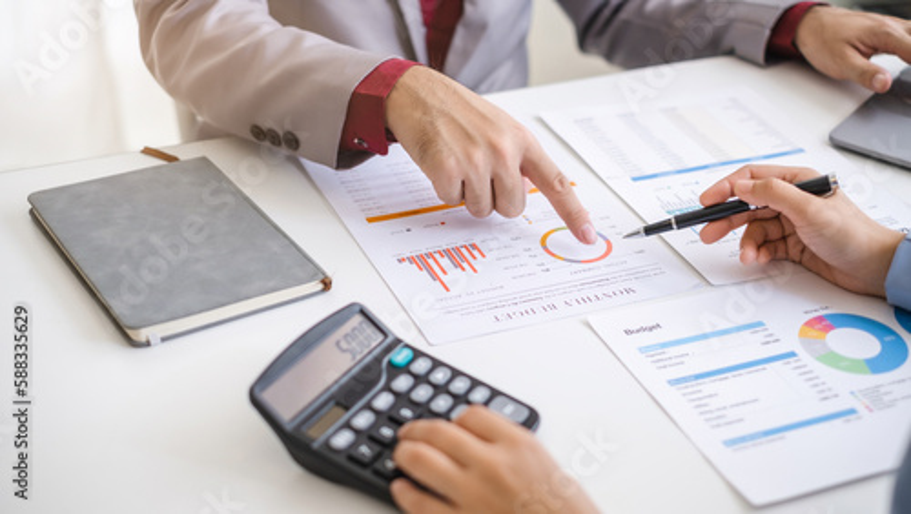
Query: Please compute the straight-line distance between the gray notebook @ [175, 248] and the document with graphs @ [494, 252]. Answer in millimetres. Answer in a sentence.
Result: The distance separating the gray notebook @ [175, 248] and the document with graphs @ [494, 252] is roughly 214 mm.
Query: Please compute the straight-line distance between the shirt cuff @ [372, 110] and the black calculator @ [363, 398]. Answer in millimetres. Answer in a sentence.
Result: The distance separating the shirt cuff @ [372, 110] and the black calculator @ [363, 398] is roughly 281 mm.
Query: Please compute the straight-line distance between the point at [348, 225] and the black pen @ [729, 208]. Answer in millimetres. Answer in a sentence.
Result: The distance separating the point at [348, 225] and the black pen @ [729, 208] is roughly 265 mm.
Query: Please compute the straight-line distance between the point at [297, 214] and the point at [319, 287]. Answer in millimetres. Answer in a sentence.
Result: The distance separating the point at [297, 214] and the point at [319, 287] is roughly 99 mm.
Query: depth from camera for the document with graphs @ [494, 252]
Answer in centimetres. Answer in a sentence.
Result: The z-distance from the camera to the document with graphs @ [494, 252] is 90.6 cm.
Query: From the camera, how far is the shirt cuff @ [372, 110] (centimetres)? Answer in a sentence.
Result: The shirt cuff @ [372, 110] is at a depth of 96.2 cm.
